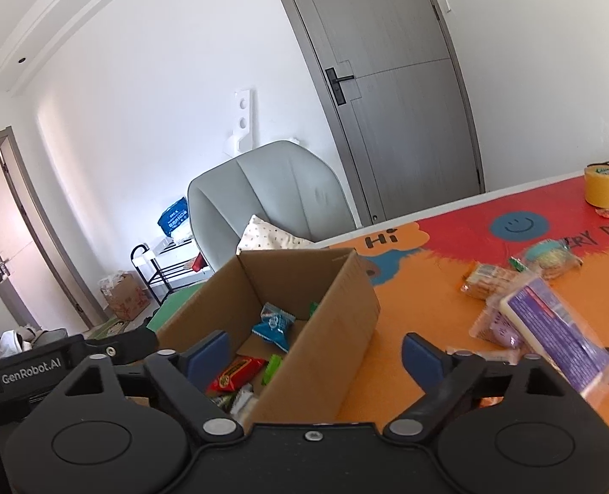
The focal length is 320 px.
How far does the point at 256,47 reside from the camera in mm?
1582

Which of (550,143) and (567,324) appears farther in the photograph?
(550,143)

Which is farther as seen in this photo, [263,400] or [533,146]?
[533,146]

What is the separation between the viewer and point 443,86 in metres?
1.590

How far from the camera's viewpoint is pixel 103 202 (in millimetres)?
2119

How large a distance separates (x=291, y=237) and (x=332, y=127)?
108.6cm

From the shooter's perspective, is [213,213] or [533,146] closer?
[213,213]

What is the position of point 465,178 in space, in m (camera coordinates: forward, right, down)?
(1.840, 1.039, -0.452)

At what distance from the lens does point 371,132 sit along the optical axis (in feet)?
5.821

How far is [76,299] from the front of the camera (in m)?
2.327

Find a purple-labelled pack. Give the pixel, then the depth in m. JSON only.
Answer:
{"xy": [554, 335], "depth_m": 0.177}

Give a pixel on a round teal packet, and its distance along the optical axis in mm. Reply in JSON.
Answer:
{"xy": [549, 256], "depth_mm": 275}

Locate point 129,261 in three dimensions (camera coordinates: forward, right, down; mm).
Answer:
(2363, -1458, 106)

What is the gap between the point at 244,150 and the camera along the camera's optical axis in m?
1.764

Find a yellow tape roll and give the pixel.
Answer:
(604, 186)

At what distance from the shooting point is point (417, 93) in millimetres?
1632

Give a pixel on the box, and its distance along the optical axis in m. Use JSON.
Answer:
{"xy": [334, 302], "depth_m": 0.240}

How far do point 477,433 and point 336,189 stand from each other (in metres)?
0.917

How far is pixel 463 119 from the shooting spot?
1665mm

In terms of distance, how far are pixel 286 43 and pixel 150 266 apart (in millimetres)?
1854

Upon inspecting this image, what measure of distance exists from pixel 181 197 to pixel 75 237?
119.9 centimetres
